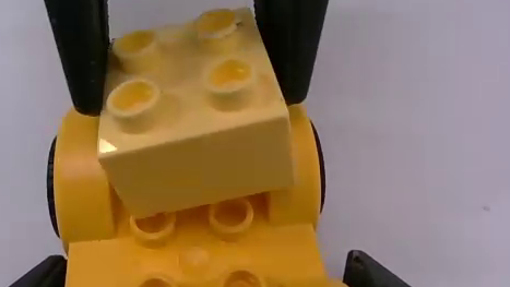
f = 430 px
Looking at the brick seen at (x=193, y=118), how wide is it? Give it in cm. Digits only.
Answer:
3.3
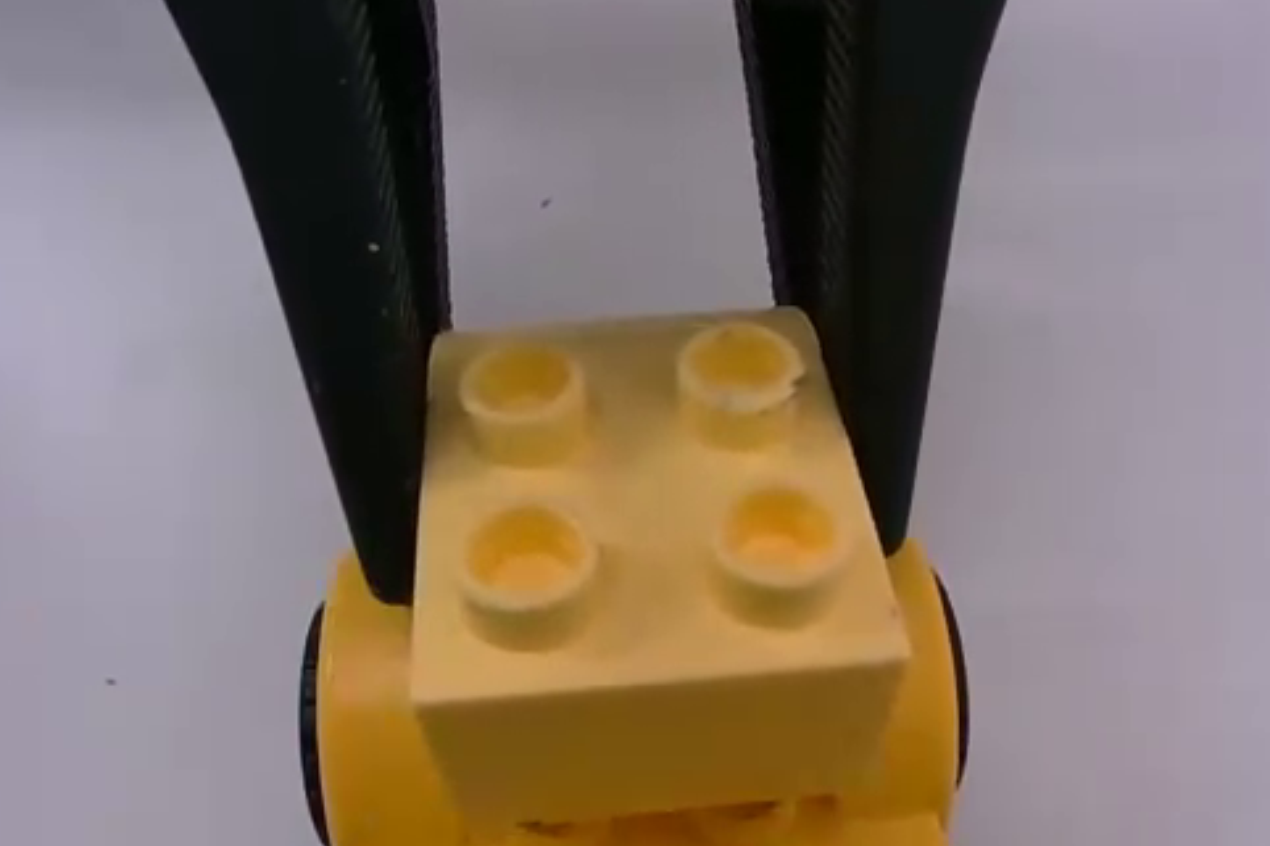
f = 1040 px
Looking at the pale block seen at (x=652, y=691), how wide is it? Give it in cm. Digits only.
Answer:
3.3
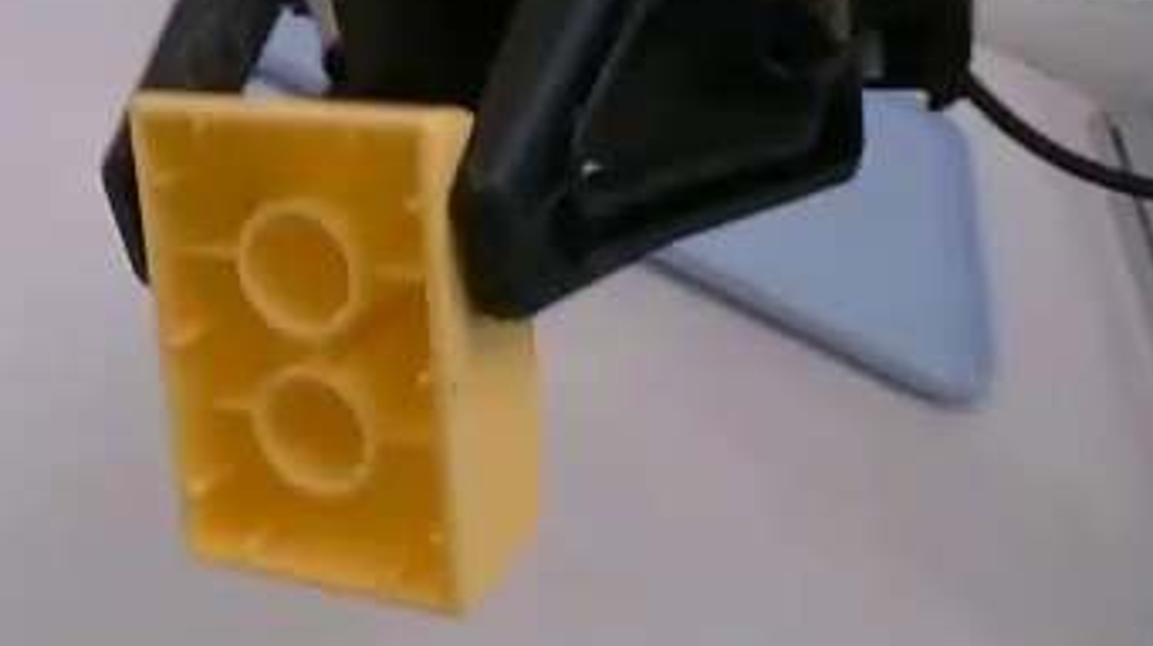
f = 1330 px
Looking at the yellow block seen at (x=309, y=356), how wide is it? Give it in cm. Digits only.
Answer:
3.5
